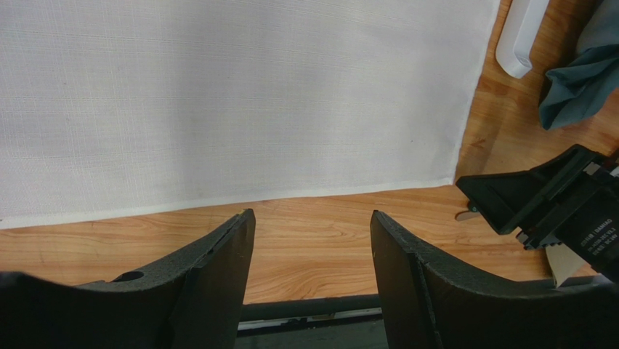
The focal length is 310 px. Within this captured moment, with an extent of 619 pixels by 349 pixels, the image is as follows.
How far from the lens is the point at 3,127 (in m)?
0.192

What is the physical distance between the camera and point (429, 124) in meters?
0.327

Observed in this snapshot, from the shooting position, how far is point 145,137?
0.225m

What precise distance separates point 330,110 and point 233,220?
177mm

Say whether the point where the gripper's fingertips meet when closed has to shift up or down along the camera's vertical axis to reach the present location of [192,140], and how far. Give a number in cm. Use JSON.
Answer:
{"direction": "up", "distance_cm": 4.6}

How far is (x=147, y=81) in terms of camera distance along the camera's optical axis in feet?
0.702

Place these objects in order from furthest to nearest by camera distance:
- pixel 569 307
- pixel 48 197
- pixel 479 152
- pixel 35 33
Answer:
pixel 479 152 → pixel 48 197 → pixel 35 33 → pixel 569 307

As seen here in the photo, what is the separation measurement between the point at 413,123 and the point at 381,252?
0.730 ft

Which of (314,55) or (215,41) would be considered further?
(314,55)

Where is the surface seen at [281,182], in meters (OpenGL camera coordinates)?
(-0.030, -0.005, -0.281)

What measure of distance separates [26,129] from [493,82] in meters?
0.414

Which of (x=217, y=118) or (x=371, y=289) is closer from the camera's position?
(x=217, y=118)

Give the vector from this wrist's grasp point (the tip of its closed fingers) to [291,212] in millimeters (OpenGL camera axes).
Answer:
(-21, -15, -147)

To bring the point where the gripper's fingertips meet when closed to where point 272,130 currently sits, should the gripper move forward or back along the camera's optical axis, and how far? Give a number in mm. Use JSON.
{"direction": "forward", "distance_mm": 112}

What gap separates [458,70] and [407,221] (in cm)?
17.1

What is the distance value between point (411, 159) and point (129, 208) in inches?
10.45

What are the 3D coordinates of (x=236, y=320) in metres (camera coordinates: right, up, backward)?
(-0.029, -0.053, -0.116)

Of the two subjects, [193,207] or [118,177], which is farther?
[193,207]

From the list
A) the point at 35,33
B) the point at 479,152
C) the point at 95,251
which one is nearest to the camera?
the point at 35,33

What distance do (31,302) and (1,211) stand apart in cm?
24.4

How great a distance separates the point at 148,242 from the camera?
0.826 ft

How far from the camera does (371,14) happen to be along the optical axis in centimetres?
26.2

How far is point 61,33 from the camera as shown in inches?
7.40

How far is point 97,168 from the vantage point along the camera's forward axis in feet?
0.719

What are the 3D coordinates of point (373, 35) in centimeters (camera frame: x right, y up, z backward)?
(5.1, 12.2, -26.9)

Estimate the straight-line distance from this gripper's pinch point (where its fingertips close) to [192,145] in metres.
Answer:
0.137

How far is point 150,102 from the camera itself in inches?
8.62
